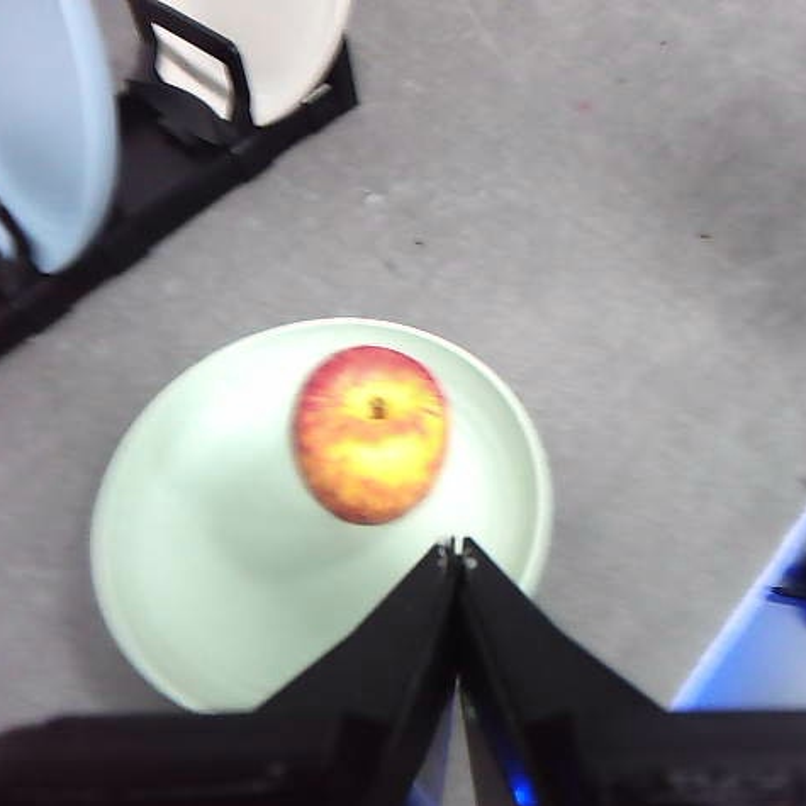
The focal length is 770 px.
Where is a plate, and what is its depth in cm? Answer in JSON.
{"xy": [190, 543], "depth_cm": 35.6}
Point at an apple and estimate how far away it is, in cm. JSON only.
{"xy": [372, 433], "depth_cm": 31.2}
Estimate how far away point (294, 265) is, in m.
0.455
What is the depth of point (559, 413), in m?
0.393
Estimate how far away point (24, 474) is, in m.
0.389
